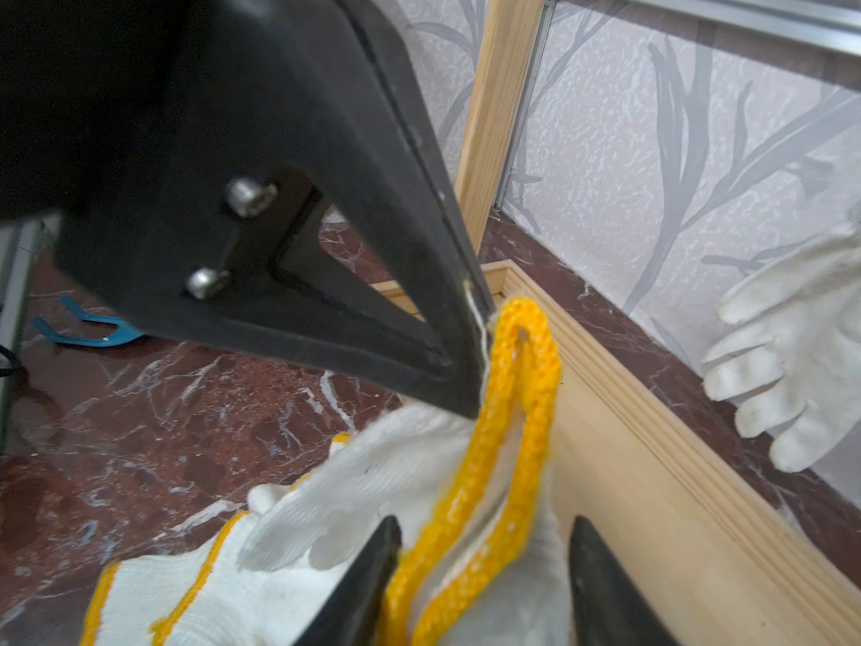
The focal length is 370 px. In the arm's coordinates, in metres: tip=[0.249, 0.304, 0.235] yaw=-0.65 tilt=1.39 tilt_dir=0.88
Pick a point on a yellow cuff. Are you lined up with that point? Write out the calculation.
Yellow cuff: pixel (514, 416)
Going straight down, the gripper lands at: (484, 531)
Gap right in the image ≈ -0.003 m
Gap up in the image ≈ 0.002 m
Image right, in the arm's axes = (cos(yaw), sin(yaw)) = (cos(-0.65), sin(-0.65)) = (0.796, -0.605)
Image up, in the arm's axes = (-sin(yaw), cos(yaw)) = (0.605, 0.796)
Move = gap right × image right + gap up × image up = -0.003 × (0.796, -0.605) + 0.002 × (0.605, 0.796) = (-0.001, 0.003) m
Goal = tip + move = (0.249, 0.304) + (-0.001, 0.003) = (0.248, 0.307) m
Length of the move = √((-0.001)² + 0.003²) = 0.003 m
Lined up (within 0.02 m)? 0.003 < 0.02, so yes
